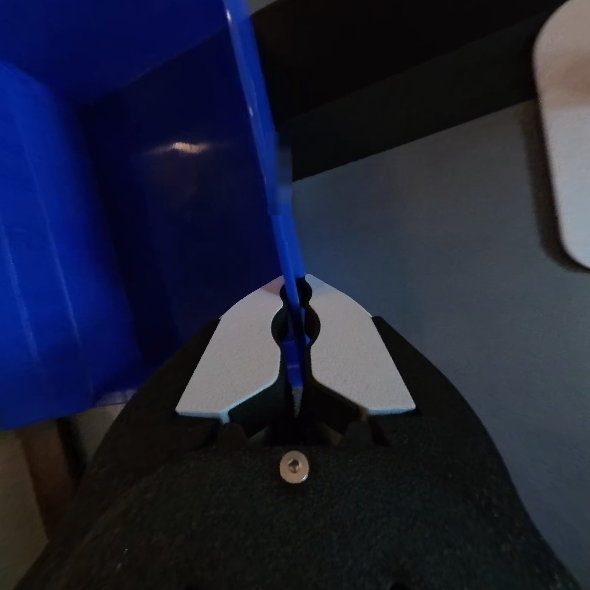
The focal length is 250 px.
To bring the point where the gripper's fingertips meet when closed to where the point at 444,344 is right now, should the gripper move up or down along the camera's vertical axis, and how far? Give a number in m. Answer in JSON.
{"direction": "down", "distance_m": 0.046}

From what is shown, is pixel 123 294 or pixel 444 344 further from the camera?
pixel 123 294

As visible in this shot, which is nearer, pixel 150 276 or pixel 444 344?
pixel 444 344

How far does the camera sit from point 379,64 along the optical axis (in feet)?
0.585

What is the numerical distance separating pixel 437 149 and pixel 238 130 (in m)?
0.152

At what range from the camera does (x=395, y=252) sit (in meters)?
0.189

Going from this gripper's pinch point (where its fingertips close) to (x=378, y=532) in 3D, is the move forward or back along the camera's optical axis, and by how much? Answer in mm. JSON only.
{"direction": "back", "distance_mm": 103}

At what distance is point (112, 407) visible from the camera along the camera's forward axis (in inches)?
10.72

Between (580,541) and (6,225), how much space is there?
454mm

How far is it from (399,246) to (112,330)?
0.816ft

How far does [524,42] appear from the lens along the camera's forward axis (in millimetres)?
157

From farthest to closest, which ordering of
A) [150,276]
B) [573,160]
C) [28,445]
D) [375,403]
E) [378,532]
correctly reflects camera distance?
[28,445] > [150,276] > [573,160] > [375,403] > [378,532]

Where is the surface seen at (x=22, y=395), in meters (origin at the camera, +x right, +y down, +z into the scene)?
(-0.179, 0.066, 0.163)

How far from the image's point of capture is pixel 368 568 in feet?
0.125

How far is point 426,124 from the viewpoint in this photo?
175mm

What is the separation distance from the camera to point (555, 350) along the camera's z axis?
17.0cm

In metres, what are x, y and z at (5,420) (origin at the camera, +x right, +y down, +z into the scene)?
(-0.185, 0.080, 0.158)

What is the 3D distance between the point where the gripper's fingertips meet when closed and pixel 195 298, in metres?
0.116

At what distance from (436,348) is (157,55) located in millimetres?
319

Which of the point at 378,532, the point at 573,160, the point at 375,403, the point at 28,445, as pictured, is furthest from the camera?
the point at 28,445

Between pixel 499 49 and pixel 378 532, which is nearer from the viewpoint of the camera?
pixel 378 532

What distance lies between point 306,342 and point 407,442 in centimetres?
6.8

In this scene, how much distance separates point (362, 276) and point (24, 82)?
0.296 m

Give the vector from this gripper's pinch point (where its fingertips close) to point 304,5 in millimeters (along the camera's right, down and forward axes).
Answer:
(7, -208, 42)

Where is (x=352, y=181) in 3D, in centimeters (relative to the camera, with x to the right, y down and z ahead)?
(4.4, -8.7, 19.1)

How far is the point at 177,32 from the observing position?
0.187 metres

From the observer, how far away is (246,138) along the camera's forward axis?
199mm
